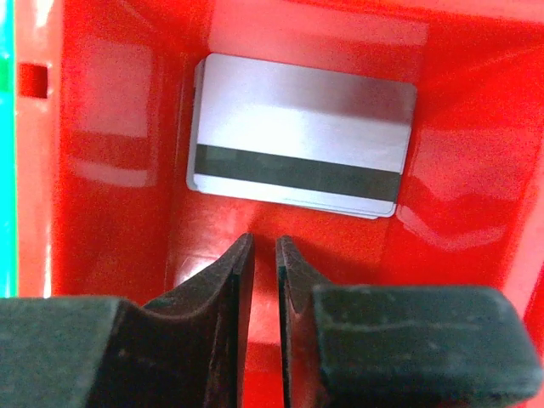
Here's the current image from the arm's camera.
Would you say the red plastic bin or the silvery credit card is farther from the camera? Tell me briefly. Farther: the silvery credit card
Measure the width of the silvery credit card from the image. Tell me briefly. 56 mm
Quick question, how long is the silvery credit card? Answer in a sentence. That's around 89 mm.
